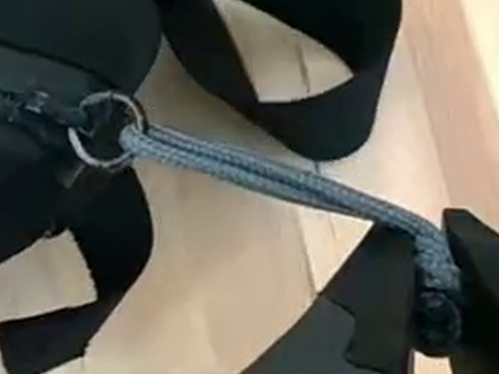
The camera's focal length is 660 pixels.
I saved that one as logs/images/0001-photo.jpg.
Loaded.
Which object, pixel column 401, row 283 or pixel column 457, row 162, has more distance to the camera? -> Pixel column 457, row 162
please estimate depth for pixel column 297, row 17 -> 263mm
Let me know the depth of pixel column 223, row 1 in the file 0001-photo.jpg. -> 271mm
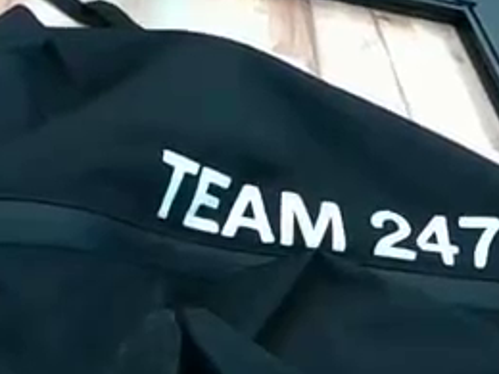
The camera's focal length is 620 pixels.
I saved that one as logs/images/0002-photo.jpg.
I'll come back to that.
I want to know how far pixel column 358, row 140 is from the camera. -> 386mm
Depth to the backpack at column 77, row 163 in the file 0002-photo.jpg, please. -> 254mm
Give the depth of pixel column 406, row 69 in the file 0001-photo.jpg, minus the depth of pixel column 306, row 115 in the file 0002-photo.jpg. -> -121mm
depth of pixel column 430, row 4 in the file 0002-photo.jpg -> 752mm
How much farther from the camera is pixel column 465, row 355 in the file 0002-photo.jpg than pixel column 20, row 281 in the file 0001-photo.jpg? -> 54mm
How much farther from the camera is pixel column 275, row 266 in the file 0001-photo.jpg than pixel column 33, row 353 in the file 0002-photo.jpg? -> 35mm
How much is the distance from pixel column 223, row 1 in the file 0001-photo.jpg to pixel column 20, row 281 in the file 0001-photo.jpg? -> 132mm
